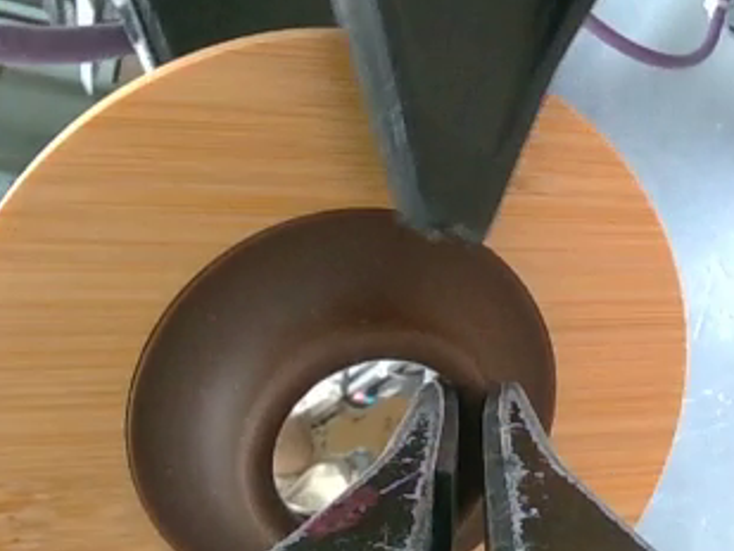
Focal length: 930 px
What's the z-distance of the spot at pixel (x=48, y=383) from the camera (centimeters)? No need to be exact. About 14 cm.
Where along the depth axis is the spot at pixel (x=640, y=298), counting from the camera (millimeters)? Roughly 145 mm.
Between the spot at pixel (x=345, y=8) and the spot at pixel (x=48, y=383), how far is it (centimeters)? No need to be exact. The distance is about 7 cm.
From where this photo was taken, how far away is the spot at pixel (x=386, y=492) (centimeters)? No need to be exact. Somewhere near 10 cm.
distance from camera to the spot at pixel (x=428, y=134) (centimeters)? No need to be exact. 12 cm from the camera.
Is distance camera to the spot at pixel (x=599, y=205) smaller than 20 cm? yes
